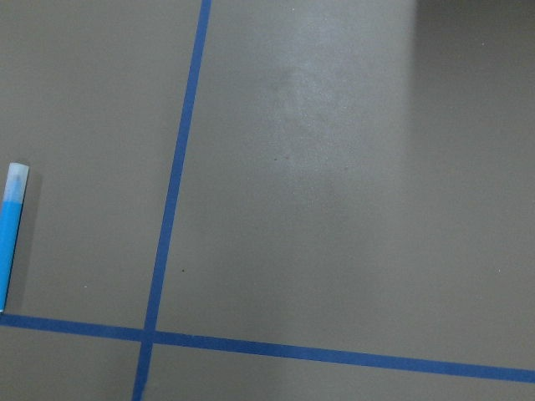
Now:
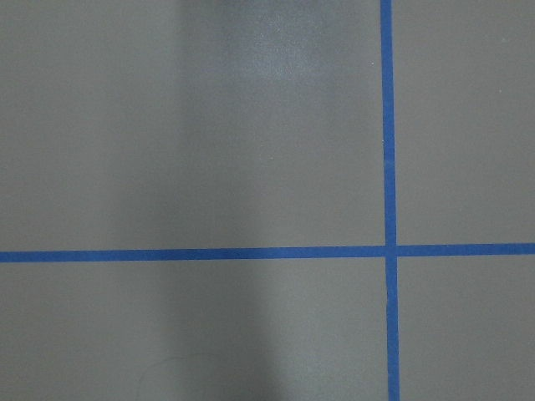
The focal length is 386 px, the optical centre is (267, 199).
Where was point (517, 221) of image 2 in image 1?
out of view
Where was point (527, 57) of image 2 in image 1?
out of view
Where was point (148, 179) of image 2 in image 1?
[368, 275]
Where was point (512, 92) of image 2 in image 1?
out of view
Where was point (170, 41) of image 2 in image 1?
[398, 143]
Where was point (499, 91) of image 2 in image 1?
out of view
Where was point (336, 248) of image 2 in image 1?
out of view
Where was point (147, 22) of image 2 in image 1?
[377, 123]
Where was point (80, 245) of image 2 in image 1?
[289, 338]
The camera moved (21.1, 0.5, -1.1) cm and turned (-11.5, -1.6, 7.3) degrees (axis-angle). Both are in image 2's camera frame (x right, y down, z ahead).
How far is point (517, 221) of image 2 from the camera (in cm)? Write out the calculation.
Same point in image 1: out of view, so can't triangulate
Depth by eye ≈ 34.1 cm
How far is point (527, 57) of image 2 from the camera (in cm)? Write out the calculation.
Same point in image 1: out of view, so can't triangulate
Depth by eye ≈ 34.2 cm
